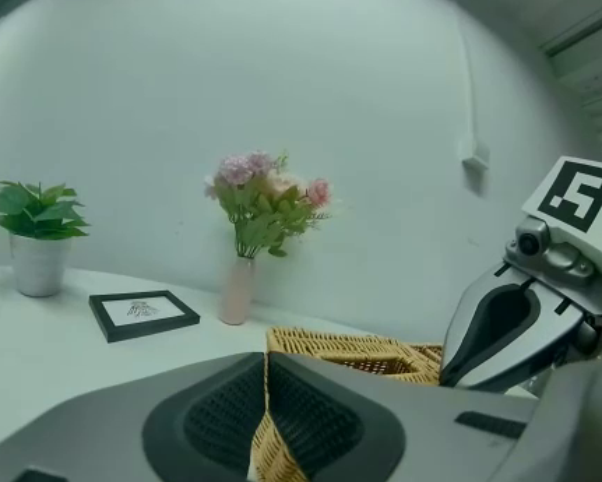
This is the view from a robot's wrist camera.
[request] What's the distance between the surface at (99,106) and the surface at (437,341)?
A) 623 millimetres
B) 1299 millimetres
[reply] B
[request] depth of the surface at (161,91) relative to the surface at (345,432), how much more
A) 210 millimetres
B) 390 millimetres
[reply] B
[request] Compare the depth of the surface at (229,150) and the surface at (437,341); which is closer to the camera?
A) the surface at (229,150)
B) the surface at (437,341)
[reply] A
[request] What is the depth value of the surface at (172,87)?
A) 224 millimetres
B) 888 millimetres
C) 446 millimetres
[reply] C
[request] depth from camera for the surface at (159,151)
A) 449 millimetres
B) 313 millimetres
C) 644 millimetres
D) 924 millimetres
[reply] A
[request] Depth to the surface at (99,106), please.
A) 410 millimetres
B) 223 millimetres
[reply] A
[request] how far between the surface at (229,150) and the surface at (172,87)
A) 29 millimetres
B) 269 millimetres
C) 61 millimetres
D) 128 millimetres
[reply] B
